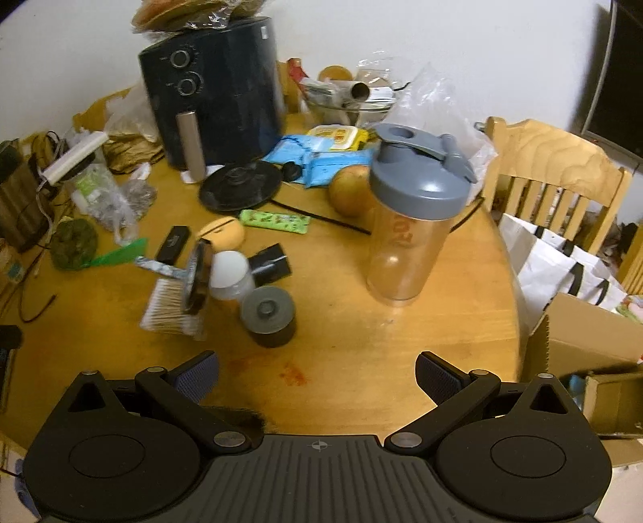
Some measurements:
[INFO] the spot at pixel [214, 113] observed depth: 45.0 centimeters
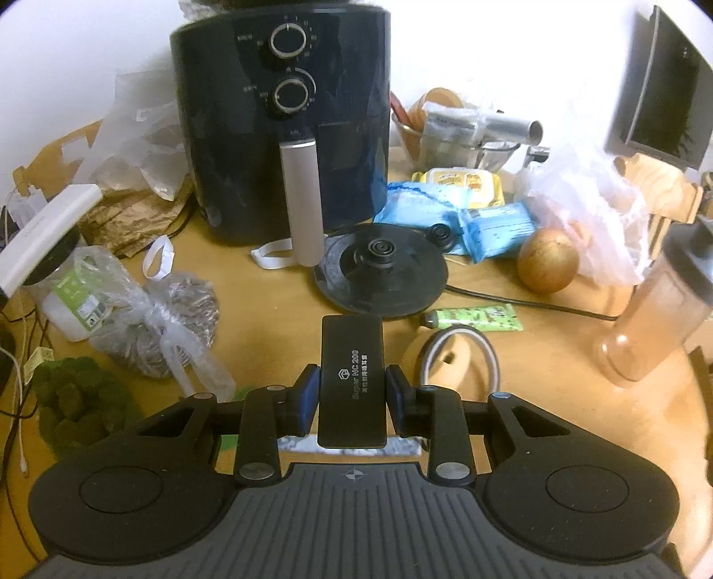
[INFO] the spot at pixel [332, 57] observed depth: 25.3 centimeters
